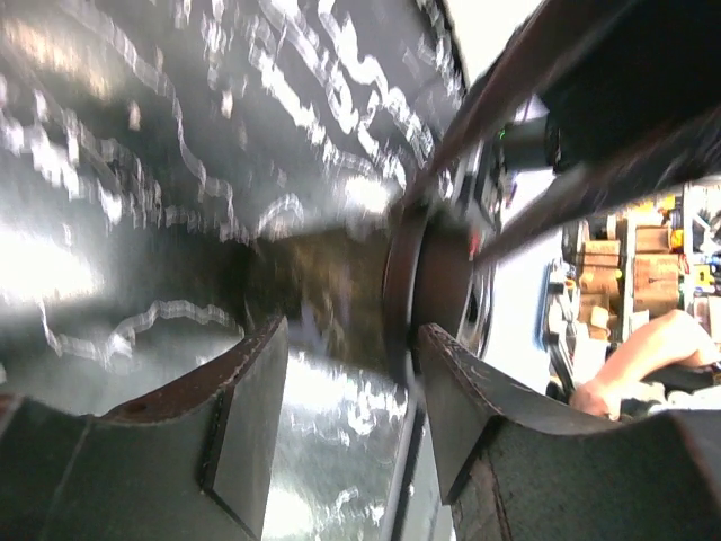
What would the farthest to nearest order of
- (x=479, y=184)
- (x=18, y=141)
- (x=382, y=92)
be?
(x=479, y=184)
(x=382, y=92)
(x=18, y=141)

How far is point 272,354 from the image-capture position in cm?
11.8

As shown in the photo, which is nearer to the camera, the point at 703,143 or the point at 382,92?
the point at 703,143

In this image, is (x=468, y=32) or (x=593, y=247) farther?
(x=593, y=247)

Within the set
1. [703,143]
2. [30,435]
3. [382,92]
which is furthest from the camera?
[382,92]

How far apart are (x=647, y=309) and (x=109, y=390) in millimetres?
4110

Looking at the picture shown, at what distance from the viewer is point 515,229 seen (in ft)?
0.50

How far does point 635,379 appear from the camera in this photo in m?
1.03

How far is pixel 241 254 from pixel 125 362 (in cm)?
7.2

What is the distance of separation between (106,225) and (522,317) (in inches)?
25.41

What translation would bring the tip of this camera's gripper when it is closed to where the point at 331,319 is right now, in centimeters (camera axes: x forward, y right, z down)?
(2.5, -1.0, -0.2)

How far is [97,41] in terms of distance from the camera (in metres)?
0.16

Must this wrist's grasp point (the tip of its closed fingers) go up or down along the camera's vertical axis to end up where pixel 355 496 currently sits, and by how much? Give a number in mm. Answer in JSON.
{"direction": "down", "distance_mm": 137}

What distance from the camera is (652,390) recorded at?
3.394 ft

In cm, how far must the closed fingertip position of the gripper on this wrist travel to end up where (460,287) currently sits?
3.9

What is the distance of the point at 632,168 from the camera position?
0.408 feet

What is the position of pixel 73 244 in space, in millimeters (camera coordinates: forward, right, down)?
(152, -101, -11)

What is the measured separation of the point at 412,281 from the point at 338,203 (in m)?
0.15

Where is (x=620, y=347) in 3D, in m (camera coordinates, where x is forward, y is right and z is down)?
(1.076, 0.638, 0.181)

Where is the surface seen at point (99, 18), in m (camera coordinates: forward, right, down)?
(0.158, -0.095, -0.093)

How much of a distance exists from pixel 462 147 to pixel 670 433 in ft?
0.40

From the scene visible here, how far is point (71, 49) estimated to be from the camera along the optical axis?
150mm

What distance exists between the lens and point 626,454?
4.2 cm

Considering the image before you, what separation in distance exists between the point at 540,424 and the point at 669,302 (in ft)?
13.66

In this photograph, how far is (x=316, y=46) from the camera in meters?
0.26

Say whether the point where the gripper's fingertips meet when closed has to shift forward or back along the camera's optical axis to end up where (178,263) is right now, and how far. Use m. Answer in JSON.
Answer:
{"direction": "forward", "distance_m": 0.038}
